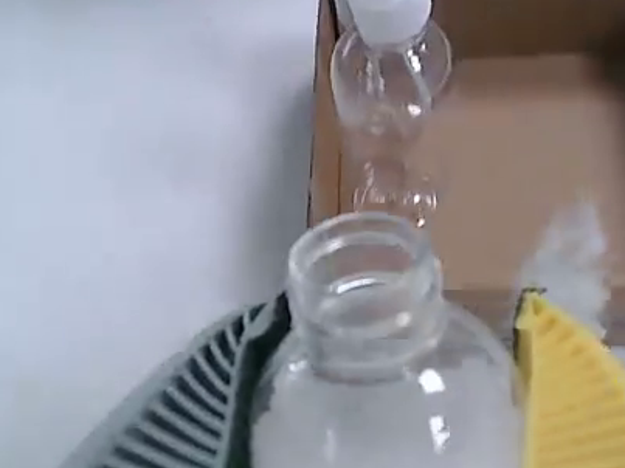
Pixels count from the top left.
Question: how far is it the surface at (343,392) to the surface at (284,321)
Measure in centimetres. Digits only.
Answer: 2.0

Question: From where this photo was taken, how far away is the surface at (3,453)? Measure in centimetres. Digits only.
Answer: 28.7

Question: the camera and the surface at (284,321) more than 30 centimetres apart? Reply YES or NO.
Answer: NO

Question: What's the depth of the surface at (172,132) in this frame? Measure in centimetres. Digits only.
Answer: 36.8

